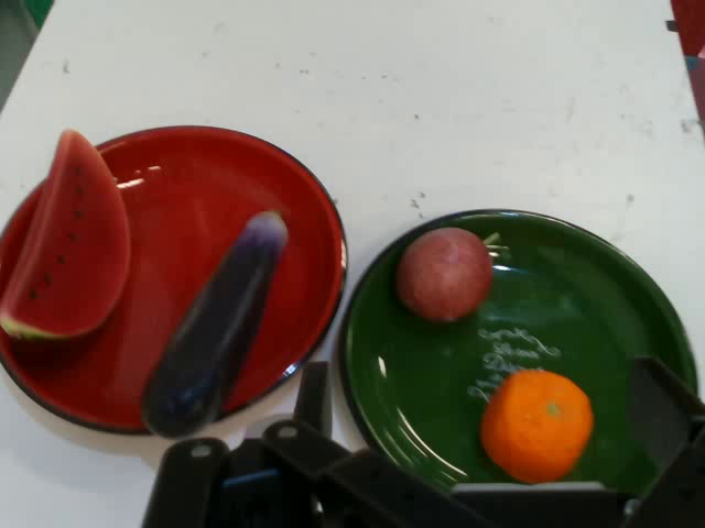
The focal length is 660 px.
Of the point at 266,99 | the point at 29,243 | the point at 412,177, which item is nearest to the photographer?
the point at 29,243

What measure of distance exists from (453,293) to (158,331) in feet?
0.675

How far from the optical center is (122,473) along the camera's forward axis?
418mm

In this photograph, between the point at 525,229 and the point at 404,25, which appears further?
the point at 404,25

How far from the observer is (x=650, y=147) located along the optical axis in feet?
1.777

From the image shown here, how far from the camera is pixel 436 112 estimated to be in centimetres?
56.7

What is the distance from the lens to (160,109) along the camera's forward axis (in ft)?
1.894

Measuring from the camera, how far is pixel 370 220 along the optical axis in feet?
1.682

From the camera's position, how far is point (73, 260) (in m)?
0.433

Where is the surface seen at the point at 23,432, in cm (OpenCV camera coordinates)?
(-21.2, 11.0, 43.3)

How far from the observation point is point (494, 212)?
481 mm

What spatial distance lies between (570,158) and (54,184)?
15.09 inches

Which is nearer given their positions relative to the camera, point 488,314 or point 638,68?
point 488,314

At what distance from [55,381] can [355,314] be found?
0.643 feet

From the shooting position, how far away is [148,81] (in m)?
0.594

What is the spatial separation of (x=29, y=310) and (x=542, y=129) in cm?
40.7

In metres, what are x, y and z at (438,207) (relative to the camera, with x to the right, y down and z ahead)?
(0.067, -0.044, 0.518)

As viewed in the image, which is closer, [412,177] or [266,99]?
[412,177]

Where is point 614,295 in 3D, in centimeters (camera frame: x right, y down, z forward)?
(18.0, 2.2, 46.3)

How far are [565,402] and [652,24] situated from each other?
40.6cm

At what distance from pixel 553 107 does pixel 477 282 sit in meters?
0.217

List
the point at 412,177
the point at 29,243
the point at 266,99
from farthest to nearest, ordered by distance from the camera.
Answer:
1. the point at 266,99
2. the point at 412,177
3. the point at 29,243

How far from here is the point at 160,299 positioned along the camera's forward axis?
479 millimetres
